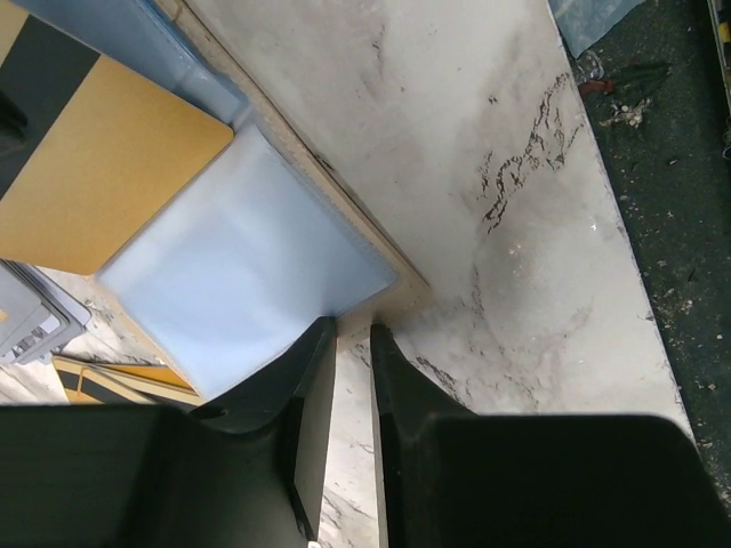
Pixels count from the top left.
Query: To approach the gold card at 109,171 from its side facing toward the gripper, should you come in from the left or right, in the camera's view?
Options: right | left
Result: right
Query: If the gripper's shell got scuffed by the gold card at 109,171, which side, left or right in the camera's view, would the scuff least likely be on?
Options: right | left
Result: right
